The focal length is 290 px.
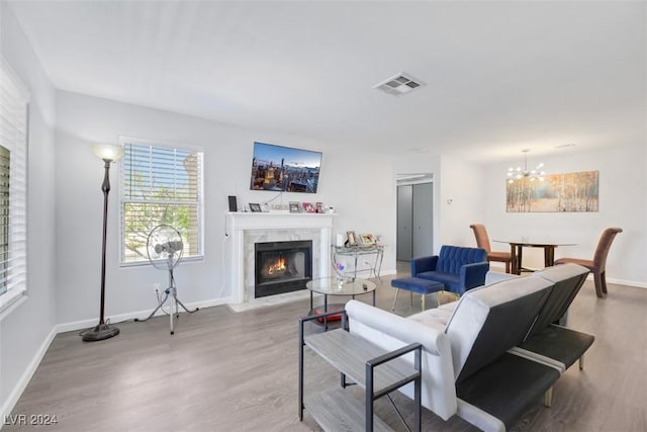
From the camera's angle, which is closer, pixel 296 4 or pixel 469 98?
pixel 296 4

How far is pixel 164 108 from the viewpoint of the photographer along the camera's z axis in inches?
138

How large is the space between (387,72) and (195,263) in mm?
3170

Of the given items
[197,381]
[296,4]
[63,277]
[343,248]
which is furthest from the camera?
[343,248]

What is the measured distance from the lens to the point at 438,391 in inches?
57.1

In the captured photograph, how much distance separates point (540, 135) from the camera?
4.48 meters

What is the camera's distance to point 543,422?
175 cm

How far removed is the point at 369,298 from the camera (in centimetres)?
430

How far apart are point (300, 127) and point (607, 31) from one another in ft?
10.4

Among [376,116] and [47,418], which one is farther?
[376,116]

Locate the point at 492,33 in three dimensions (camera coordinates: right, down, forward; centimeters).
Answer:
(118, -127, 203)

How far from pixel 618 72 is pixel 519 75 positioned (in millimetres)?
823

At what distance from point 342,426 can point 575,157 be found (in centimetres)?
697

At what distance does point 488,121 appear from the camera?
391 cm

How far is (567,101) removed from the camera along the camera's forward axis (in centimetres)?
317

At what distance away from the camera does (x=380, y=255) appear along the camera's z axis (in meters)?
5.80

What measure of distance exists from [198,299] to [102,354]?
1.29m

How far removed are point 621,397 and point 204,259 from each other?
4125 mm

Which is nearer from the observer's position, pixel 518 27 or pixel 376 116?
pixel 518 27

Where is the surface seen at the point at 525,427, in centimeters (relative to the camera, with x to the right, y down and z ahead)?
(119, 124, 171)

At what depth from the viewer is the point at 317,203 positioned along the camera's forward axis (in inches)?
196

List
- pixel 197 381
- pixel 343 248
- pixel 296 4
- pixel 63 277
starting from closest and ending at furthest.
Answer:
1. pixel 296 4
2. pixel 197 381
3. pixel 63 277
4. pixel 343 248

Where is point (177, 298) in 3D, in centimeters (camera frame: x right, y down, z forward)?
(-182, 103, 362)
